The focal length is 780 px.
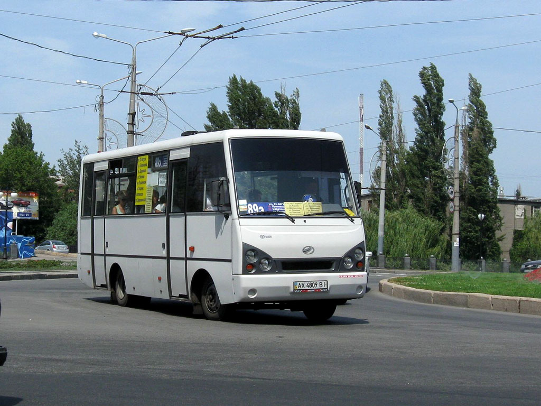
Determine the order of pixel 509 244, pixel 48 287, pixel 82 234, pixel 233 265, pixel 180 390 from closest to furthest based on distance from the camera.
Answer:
pixel 180 390 < pixel 233 265 < pixel 82 234 < pixel 48 287 < pixel 509 244

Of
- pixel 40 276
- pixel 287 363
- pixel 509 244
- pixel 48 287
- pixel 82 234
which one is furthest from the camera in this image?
pixel 509 244

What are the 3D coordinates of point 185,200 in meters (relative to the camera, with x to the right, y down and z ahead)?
(-1.33, -0.05, 12.17)

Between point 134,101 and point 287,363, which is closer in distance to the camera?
point 287,363

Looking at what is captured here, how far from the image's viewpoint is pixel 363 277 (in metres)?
11.4

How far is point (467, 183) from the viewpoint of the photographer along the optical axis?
2259 inches

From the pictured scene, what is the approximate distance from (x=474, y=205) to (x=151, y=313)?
47470 mm

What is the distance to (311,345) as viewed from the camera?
28.7ft

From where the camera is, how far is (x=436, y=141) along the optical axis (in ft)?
189

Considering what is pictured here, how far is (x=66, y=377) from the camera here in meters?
6.47

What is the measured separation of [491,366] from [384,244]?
43.7 m

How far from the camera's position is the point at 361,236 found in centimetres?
1143

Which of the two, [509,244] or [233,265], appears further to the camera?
[509,244]

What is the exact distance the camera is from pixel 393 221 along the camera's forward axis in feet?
168

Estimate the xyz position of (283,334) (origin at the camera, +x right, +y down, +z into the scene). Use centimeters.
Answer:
(17, 169, 999)

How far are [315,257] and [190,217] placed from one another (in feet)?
7.09

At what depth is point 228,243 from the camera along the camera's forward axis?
10.9 metres

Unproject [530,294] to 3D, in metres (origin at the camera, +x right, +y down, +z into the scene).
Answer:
(5.14, 1.80, 15.38)

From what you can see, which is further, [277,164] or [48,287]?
[48,287]

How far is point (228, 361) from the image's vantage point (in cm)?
741

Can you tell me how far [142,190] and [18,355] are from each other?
614 cm

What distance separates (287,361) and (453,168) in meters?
38.8

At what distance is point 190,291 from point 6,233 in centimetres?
4003
